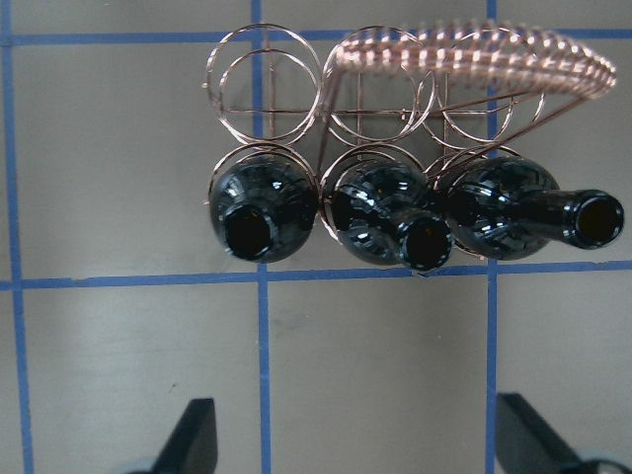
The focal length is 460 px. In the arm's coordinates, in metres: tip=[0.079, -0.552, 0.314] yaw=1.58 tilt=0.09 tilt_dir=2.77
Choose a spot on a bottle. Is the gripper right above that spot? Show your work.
Bottle: at (508, 206)
Going straight down, the gripper lands at: (320, 291)
Offset right in the picture ≈ 0.115 m
Offset up in the picture ≈ 0.075 m
Picture right, in the arm's axes = (cos(yaw), sin(yaw)) = (cos(1.58), sin(1.58)) = (-0.009, 1.000)
Picture up, in the arm's axes = (-sin(yaw), cos(yaw)) = (-1.000, -0.009)
Move = offset right * picture right + offset up * picture up = 0.115 * (-0.009, 1.000) + 0.075 * (-1.000, -0.009) = (-0.076, 0.114) m
New position = tip + move = (0.079, -0.552) + (-0.076, 0.114) = (0.003, -0.438) m
Length of the move = sqrt((-0.076)^2 + 0.114^2) = 0.137 m
Lined up (within 0.02 m)? 0.137 >= 0.02, so no
